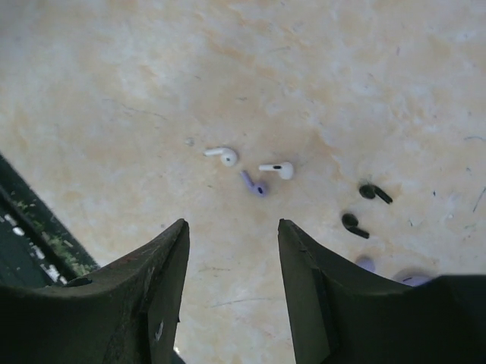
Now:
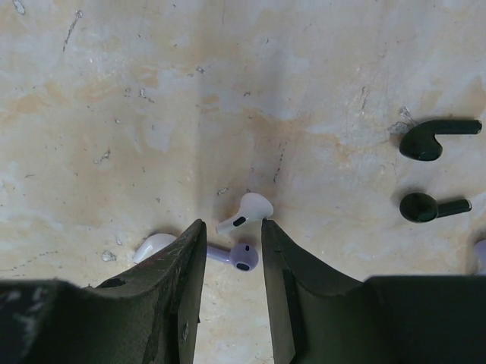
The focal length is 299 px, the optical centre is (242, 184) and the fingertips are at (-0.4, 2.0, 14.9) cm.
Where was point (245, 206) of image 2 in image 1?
[282, 165]
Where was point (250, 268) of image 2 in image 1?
[264, 193]
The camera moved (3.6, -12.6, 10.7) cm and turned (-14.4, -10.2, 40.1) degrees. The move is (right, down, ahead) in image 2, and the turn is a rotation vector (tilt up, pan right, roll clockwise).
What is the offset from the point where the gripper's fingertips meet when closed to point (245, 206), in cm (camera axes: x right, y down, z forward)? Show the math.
Same point in image 1: (282, 165)
Lens distortion: small
With the camera's turn undone = (282, 165) rotated by (14.4, 10.2, -40.1) degrees = (287, 48)
Disparity in y = 48 - 206 = -158 px
Pixels from centre = 48 - 184 = -136 px
Depth = (focal length * move down - pixels from centre * move ahead) / disparity = (299 * (-12.6) - (-136) * 10.7) / (-158) = (-3767.4 - (-1455.2)) / (-158) = -2312.2 / (-158) = 14.6 cm
Right of the camera = (x - centre x) * depth / focal length = (245 - 242) * 14.6 / 299 = 0.1 cm
Down from the camera = (y - centre y) * depth / focal length = (206 - 184) * 14.6 / 299 = 1.1 cm
Offset = (right, down, depth) - fingertips = (0.1, 1.1, 14.6) - (-0.4, 2.0, 14.9) = (0.5, -0.9, -0.3) cm
If I closed now, would that point be between the fingertips? maybe
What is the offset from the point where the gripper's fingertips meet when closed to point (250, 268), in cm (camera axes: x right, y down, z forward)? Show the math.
Same point in image 1: (264, 193)
Lens distortion: small
With the camera's turn undone = (264, 193) rotated by (14.4, 10.2, -40.1) degrees = (290, 86)
Disparity in y = 86 - 268 = -182 px
Pixels from centre = 86 - 184 = -98 px
Depth = (focal length * move down - pixels from centre * move ahead) / disparity = (299 * (-12.6) - (-98) * 10.7) / (-182) = (-3767.4 - (-1048.6)) / (-182) = -2718.8 / (-182) = 14.9 cm
Right of the camera = (x - centre x) * depth / focal length = (250 - 242) * 14.9 / 299 = 0.4 cm
Down from the camera = (y - centre y) * depth / focal length = (268 - 184) * 14.9 / 299 = 4.2 cm
Offset = (right, down, depth) - fingertips = (0.4, 4.2, 14.9) - (-0.4, 2.0, 14.9) = (0.8, 2.2, 0.0) cm
If I closed now, would that point be between the fingertips? maybe
